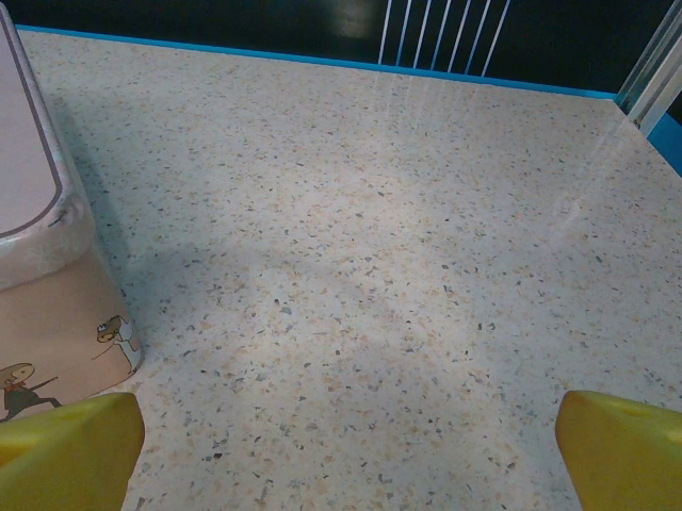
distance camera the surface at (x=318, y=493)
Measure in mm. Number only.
147
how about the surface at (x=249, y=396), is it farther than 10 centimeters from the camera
Yep
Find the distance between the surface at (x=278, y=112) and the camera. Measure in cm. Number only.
31.9
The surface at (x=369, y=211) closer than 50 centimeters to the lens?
Yep
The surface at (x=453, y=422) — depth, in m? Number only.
0.170
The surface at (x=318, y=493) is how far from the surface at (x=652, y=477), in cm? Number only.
11.0
